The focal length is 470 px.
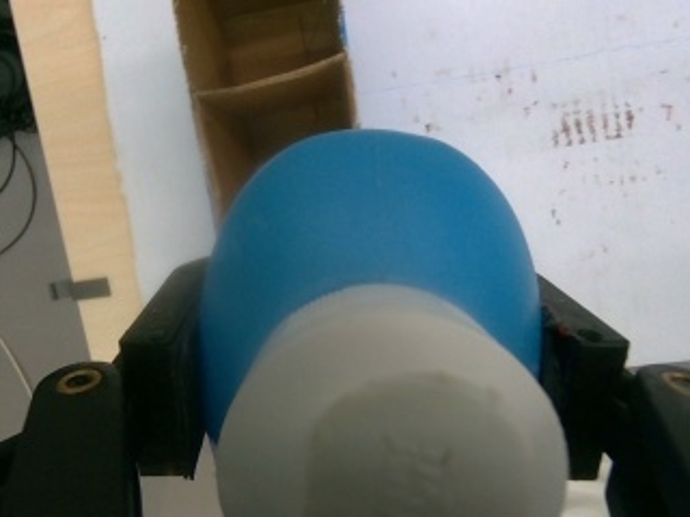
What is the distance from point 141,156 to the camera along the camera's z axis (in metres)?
0.457

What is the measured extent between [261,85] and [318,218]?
0.776ft

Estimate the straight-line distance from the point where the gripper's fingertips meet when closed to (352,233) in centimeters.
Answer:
4.1

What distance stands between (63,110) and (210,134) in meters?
0.266

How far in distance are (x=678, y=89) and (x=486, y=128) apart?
173mm

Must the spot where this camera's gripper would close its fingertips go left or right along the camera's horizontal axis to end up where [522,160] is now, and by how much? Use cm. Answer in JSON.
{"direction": "right", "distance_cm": 16.6}

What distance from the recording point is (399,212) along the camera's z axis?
77mm

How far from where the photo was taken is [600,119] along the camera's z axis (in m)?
0.452

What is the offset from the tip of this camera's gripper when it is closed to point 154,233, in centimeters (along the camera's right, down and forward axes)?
(-19.7, -3.3, 35.5)

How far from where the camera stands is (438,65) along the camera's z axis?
443mm

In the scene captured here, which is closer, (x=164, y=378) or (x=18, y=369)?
(x=164, y=378)

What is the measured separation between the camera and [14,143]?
1080 mm

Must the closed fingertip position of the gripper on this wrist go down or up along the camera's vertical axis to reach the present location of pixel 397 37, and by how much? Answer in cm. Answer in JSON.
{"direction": "up", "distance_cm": 21.3}

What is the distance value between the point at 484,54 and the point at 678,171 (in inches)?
8.40

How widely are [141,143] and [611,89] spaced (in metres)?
0.449

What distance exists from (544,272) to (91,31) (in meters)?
0.510

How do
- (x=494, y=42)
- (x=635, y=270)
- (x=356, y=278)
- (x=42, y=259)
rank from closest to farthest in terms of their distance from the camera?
(x=356, y=278) < (x=494, y=42) < (x=635, y=270) < (x=42, y=259)

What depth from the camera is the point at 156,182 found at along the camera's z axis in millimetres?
461

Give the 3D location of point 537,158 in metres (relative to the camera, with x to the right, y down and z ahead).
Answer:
(0.180, -0.094, 0.456)

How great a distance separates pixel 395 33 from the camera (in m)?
0.440

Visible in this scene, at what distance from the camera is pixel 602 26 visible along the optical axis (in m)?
0.440

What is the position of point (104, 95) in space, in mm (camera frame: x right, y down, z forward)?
(-246, -166, 456)

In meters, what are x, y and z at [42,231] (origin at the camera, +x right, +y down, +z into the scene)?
(-0.769, -0.068, 1.119)

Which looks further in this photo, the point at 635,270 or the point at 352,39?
the point at 635,270

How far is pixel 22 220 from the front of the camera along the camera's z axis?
111.3cm

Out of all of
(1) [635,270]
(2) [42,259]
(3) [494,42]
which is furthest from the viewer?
(2) [42,259]

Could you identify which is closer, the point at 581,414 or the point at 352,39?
the point at 581,414
